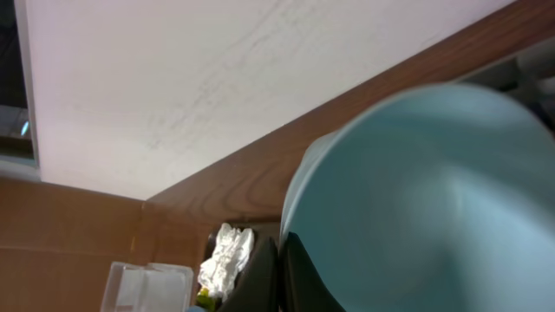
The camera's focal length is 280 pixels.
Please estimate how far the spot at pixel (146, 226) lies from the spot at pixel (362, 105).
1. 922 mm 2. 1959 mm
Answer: 1
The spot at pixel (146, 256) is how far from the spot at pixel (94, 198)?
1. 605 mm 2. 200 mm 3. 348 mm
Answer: 3
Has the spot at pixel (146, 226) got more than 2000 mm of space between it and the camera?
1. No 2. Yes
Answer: 1
